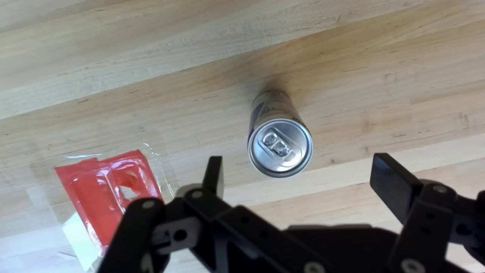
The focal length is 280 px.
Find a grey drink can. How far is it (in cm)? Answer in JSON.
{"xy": [280, 142], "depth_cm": 21.6}
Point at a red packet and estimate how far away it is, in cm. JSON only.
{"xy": [107, 183], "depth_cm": 37.1}
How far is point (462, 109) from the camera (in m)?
0.324
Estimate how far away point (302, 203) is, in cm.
36.9
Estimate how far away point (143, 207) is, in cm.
10.6
